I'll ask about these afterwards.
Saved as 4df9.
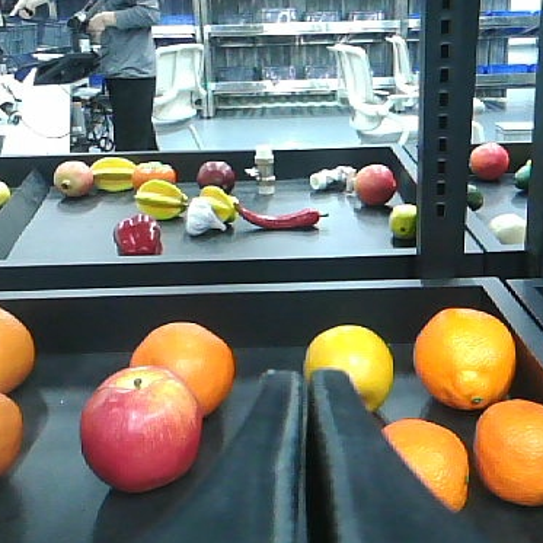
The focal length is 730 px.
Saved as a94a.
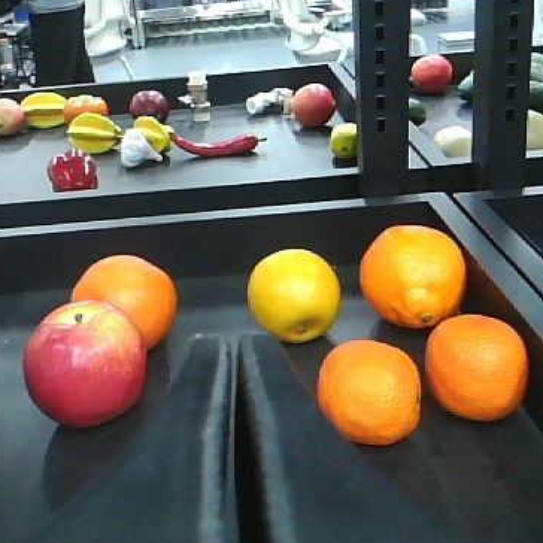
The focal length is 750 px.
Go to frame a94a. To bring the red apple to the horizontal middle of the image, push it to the right.
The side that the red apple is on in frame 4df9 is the right.
